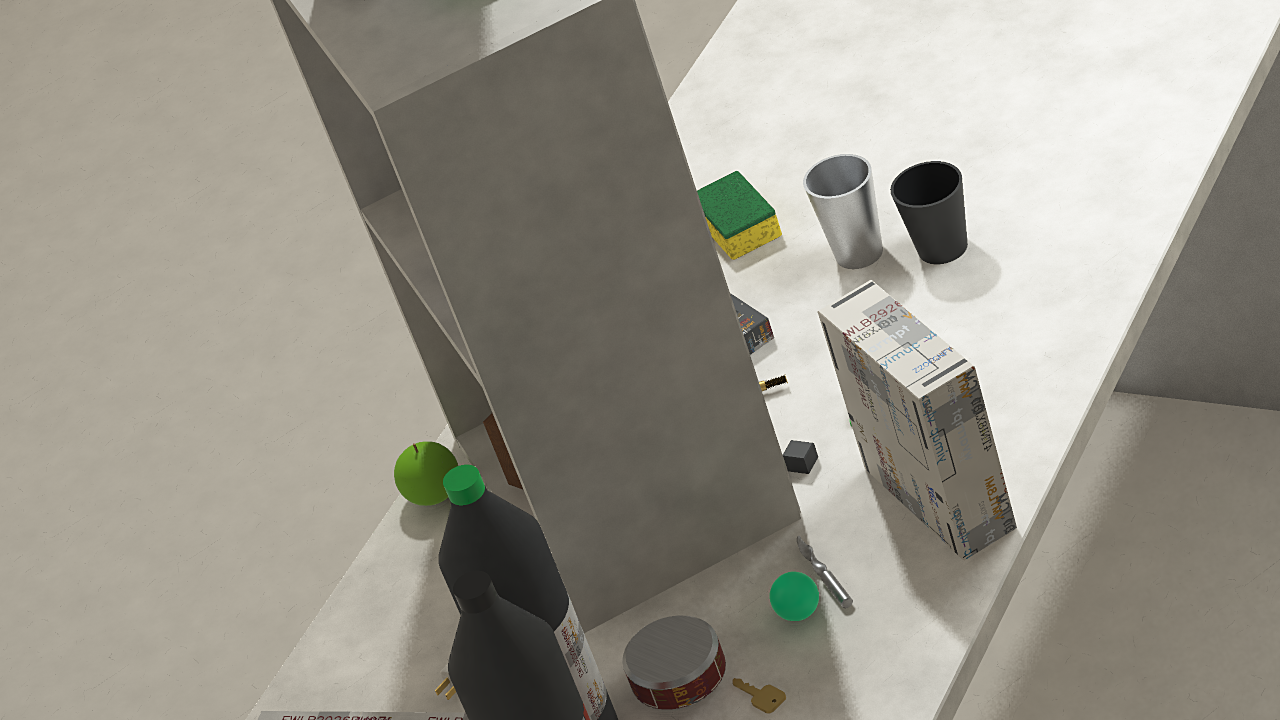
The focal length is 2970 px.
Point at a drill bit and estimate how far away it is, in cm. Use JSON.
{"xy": [825, 575], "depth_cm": 259.7}
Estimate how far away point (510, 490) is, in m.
2.790
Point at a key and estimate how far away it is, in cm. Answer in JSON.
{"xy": [762, 695], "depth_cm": 252.0}
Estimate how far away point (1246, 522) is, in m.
3.847
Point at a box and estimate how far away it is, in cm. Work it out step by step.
Location: (918, 418)
Opposite edges: (880, 288), (962, 558)
Size in pixels = √((962 − 880)² + (558 − 288)²) = 282 px
True size ≈ 24.4 cm
Depth = focal length × true size ÷ size in pixels = 2970 × 24.4 ÷ 282 = 257.0 cm
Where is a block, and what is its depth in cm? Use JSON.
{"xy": [800, 456], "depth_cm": 270.7}
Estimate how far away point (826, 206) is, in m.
2.864
